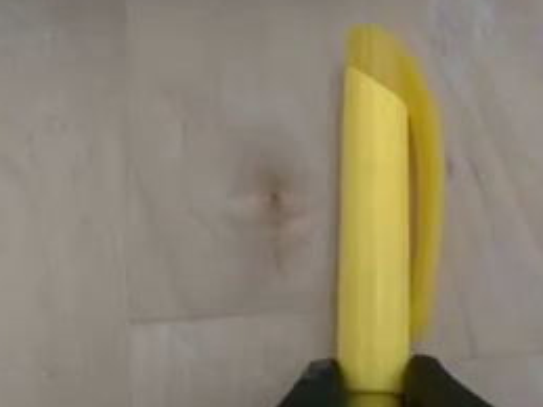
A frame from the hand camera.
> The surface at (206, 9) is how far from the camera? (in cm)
13.5 centimetres
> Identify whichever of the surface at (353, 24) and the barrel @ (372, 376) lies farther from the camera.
the surface at (353, 24)
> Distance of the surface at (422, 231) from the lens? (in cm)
11.8 centimetres
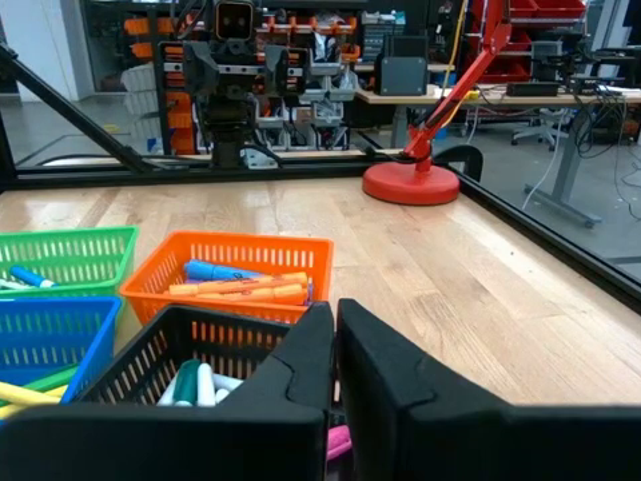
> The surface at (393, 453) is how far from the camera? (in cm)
6.5 centimetres
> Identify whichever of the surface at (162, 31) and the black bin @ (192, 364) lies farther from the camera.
the surface at (162, 31)
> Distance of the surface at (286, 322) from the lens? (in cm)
30.4 centimetres
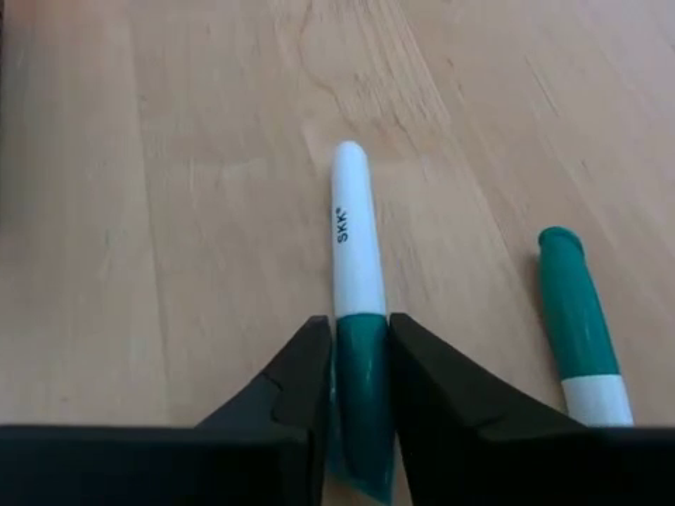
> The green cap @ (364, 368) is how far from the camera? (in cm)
9.6 centimetres
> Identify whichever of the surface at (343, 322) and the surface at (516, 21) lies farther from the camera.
the surface at (516, 21)
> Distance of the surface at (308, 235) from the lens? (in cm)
12.0 centimetres
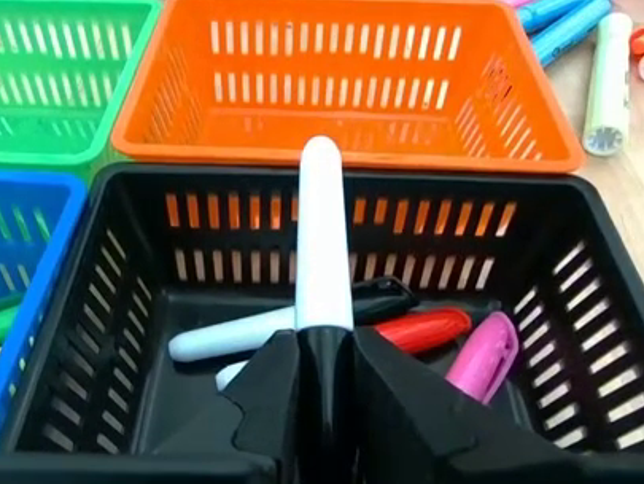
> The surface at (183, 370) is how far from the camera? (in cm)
17.2 centimetres
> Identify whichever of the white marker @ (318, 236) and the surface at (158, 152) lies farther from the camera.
the surface at (158, 152)
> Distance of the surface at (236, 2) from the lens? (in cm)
23.2 centimetres
